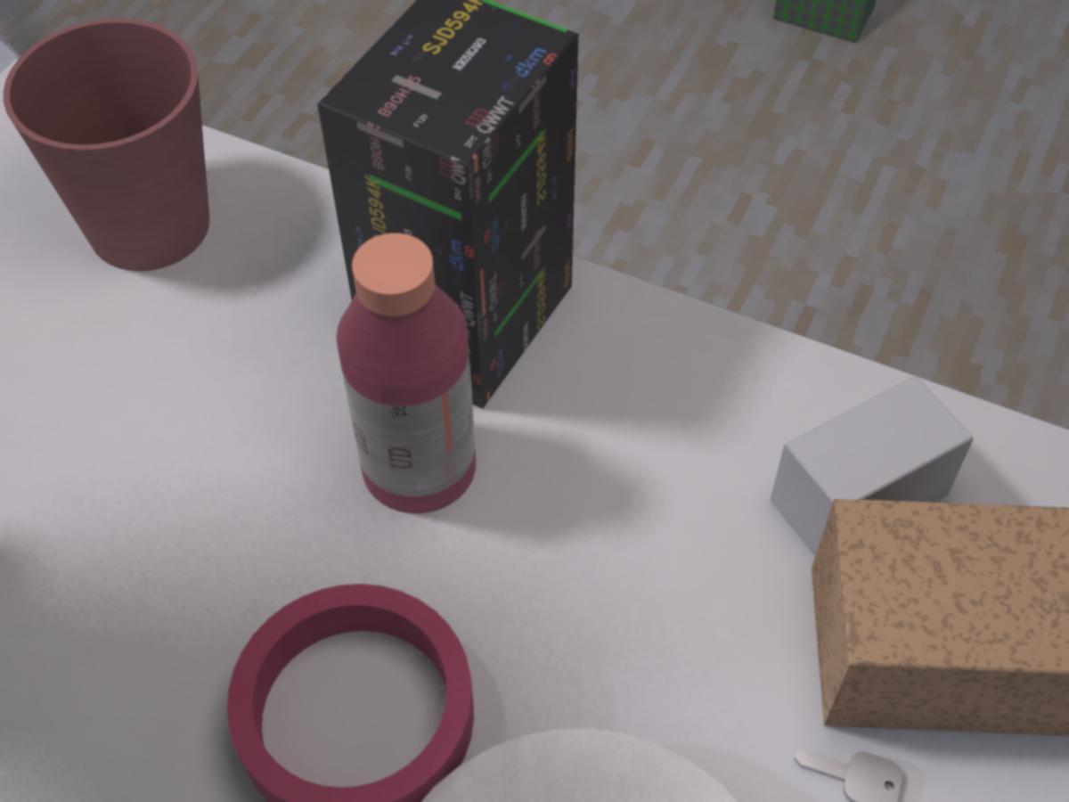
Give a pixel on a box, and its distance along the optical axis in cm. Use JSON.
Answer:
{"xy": [465, 164], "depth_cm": 52.3}

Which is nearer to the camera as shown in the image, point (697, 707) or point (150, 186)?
point (697, 707)

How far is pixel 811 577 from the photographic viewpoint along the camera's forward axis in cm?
60.0

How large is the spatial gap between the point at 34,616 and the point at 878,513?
354mm

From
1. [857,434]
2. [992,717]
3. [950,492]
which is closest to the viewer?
[992,717]

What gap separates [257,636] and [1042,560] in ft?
1.02

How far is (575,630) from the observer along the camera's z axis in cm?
58.6

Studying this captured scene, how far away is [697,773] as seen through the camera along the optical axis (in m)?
0.54

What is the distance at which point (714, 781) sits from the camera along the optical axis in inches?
20.99

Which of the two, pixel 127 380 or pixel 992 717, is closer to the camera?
pixel 992 717

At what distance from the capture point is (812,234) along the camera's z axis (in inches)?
78.17

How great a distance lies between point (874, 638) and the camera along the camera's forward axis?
51.9 cm

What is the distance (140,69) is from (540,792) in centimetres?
39.8

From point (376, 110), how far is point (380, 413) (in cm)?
11.9

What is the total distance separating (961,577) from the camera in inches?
21.00

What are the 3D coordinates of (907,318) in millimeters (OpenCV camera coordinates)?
(508, -112, 1896)

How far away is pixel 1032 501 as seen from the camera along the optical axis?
2.041 ft

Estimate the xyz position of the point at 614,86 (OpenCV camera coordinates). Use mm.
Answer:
(124, -488, 2166)
